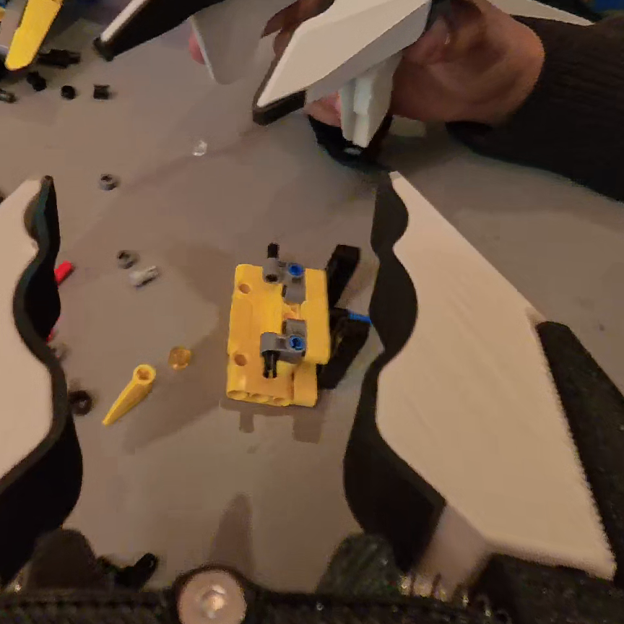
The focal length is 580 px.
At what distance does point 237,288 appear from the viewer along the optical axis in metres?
0.226

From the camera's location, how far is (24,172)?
0.235 m

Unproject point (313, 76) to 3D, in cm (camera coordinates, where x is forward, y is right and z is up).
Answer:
(15.2, -0.1, 6.5)

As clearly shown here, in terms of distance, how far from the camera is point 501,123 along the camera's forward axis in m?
0.309

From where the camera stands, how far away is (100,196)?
0.240 m

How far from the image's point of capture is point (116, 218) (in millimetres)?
237

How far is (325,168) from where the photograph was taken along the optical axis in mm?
296

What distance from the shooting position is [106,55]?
167mm

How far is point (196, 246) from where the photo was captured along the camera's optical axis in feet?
0.793

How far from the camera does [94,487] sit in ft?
0.584

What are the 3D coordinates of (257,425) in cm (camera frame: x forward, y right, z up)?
(20.7, -2.2, -3.7)
